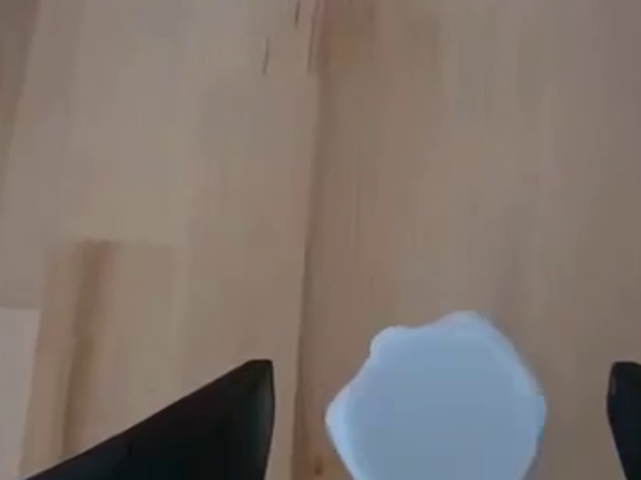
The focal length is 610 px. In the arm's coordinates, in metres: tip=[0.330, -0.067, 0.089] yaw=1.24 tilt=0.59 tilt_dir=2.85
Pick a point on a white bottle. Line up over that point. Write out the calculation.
White bottle: at (434, 417)
Where the gripper would land: (450, 400)
Offset right in the image ≈ -0.004 m
Offset up in the image ≈ -0.004 m
Image right, in the arm's axes = (cos(yaw), sin(yaw)) = (cos(1.24), sin(1.24)) = (0.325, 0.946)
Image up, in the arm's axes = (-sin(yaw), cos(yaw)) = (-0.946, 0.325)
Move = offset right × image right + offset up × image up = -0.004 × (0.325, 0.946) + (-0.004) × (-0.946, 0.325) = (0.002, -0.005) m
Target = tip + move = (0.330, -0.067) + (0.002, -0.005) = (0.332, -0.072) m
Distance to move = √(0.002² + (-0.005)²) = 0.005 m
Lined up already (within 0.02 m)? 0.005 < 0.02, so yes
